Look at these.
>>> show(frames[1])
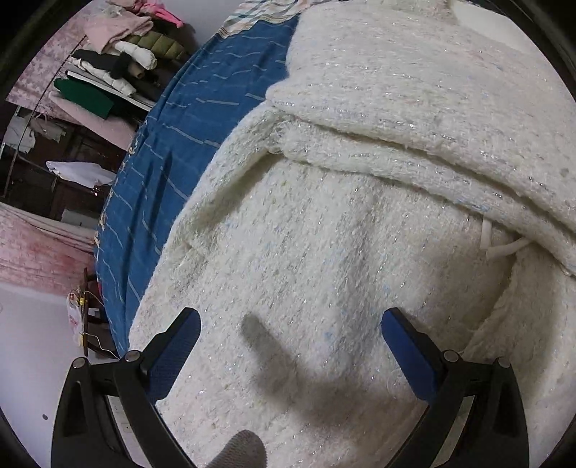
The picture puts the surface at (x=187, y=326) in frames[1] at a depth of 8.8 centimeters.
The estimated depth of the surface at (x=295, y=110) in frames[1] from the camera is 12.7 centimeters.
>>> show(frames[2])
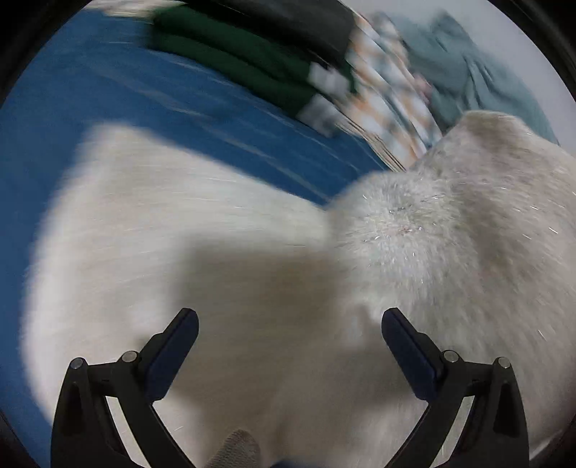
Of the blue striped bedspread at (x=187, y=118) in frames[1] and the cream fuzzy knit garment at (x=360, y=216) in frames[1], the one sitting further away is the blue striped bedspread.
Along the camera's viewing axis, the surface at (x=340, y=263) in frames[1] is 10.5 centimeters out.
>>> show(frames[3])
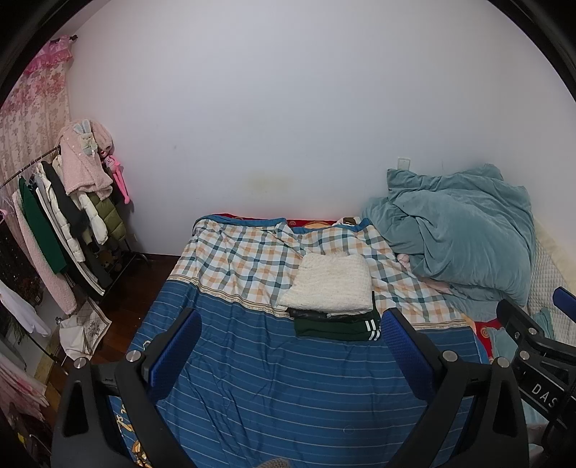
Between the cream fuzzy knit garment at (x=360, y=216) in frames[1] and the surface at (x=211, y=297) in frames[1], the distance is 10.6 centimeters.
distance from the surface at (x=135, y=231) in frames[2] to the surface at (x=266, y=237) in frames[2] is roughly 9.6 centimeters
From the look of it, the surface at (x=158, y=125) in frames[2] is 14.4 centimeters from the camera.
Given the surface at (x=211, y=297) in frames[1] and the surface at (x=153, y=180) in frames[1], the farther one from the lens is the surface at (x=153, y=180) in frames[1].
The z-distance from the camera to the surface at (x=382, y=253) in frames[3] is 98.4 centimeters.
